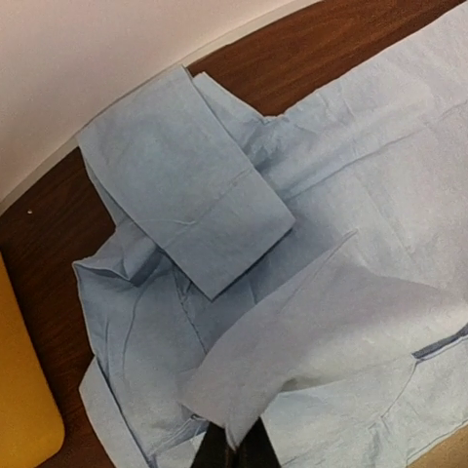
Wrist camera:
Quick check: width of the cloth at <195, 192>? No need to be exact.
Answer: It measures about 11 cm.
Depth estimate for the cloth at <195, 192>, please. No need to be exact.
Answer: Somewhere near 27 cm.
